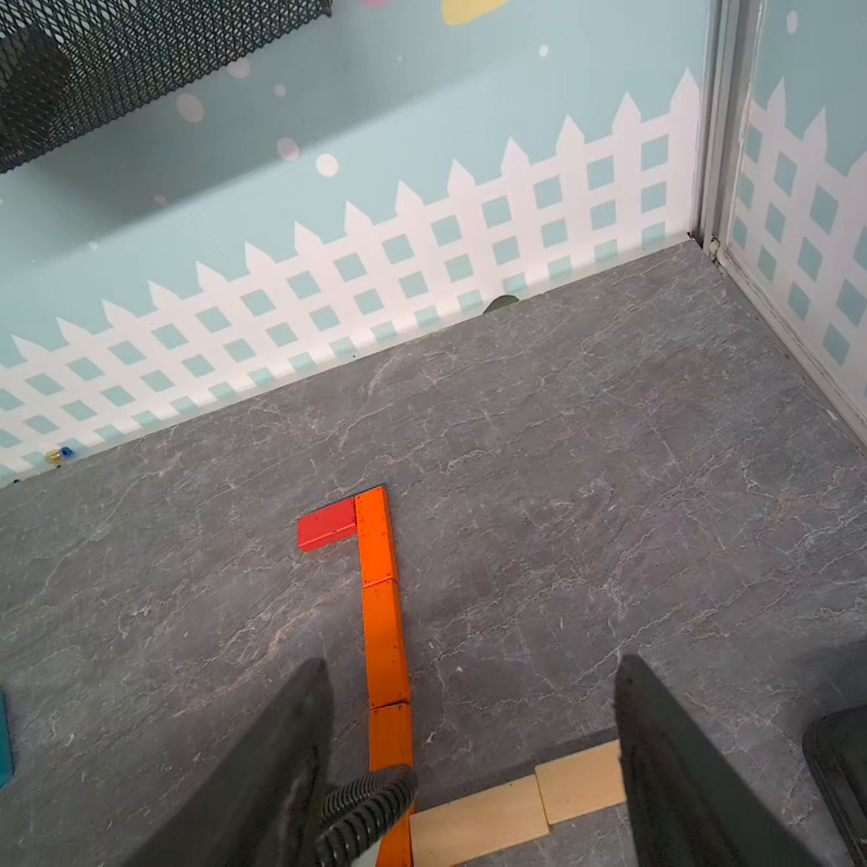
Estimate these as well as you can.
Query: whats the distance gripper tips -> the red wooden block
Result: 41 cm
